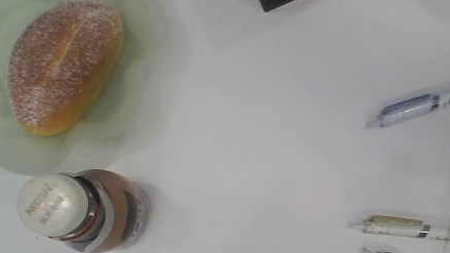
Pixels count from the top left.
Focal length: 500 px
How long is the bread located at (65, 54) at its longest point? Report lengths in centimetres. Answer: ~11cm.
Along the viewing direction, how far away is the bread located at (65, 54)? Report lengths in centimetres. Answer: ~37cm.
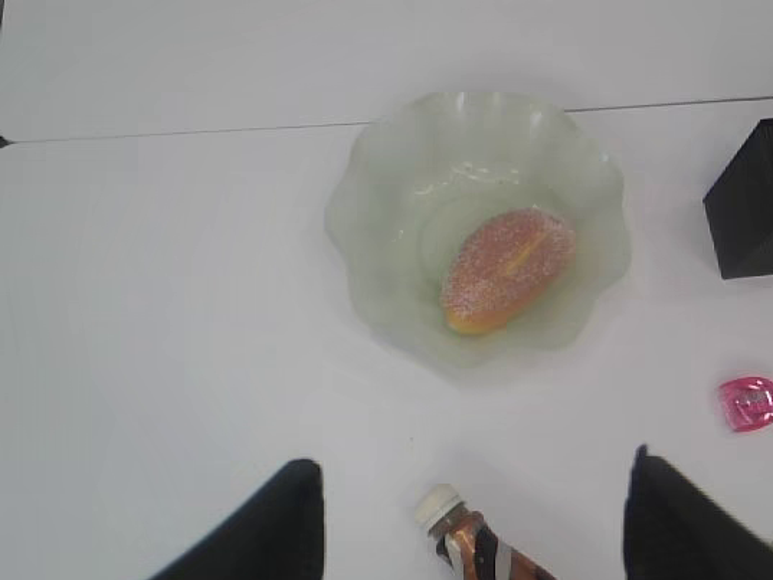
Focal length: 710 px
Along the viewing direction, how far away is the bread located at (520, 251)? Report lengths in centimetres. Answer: ~49cm.
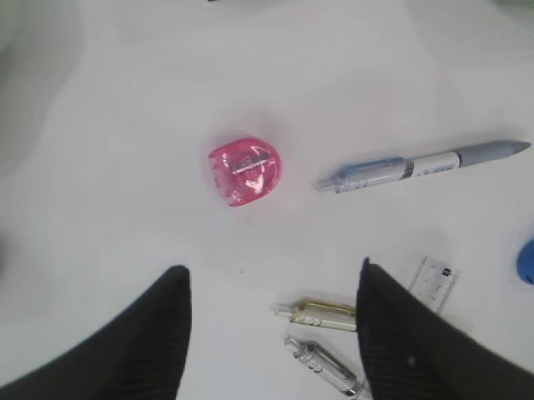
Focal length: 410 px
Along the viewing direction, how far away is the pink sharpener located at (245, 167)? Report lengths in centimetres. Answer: ~24cm.
